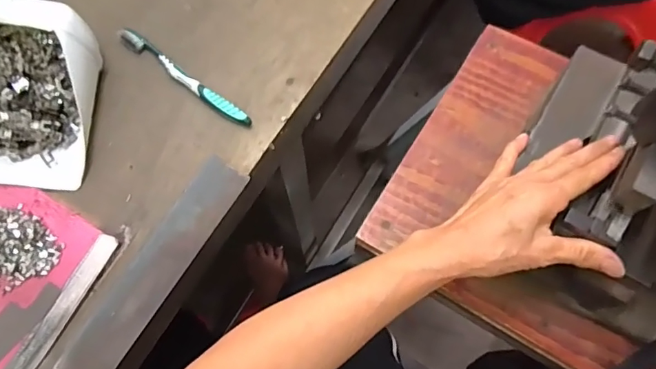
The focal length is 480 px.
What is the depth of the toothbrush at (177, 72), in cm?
51.2
